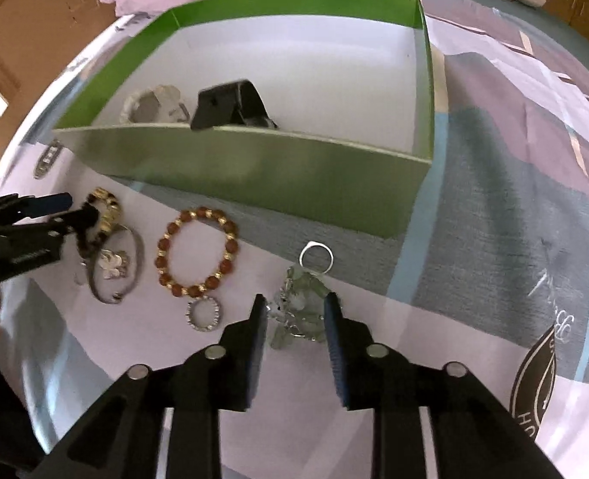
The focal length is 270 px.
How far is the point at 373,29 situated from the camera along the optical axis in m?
0.186

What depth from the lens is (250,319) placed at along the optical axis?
99mm

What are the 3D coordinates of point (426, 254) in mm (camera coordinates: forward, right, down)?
(139, 76, 9)

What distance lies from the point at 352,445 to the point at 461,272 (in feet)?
0.379

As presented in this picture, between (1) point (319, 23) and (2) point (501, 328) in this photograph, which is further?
(1) point (319, 23)

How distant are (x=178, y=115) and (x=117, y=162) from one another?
6.4 centimetres

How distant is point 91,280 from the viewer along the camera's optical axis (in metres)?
0.164

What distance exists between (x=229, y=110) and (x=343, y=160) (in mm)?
52

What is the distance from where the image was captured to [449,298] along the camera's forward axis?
128mm

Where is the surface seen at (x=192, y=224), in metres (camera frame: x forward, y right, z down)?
(0.167, -0.068, -0.010)

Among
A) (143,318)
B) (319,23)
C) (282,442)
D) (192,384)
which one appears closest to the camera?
(192,384)

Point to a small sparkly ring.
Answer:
(203, 314)

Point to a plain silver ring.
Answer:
[316, 256]

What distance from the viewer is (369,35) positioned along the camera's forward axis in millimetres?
194

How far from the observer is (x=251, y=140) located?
0.098 metres

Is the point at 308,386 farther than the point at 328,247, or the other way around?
the point at 328,247

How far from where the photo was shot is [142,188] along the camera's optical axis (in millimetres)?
186

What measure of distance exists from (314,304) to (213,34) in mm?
309

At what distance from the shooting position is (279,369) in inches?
5.10
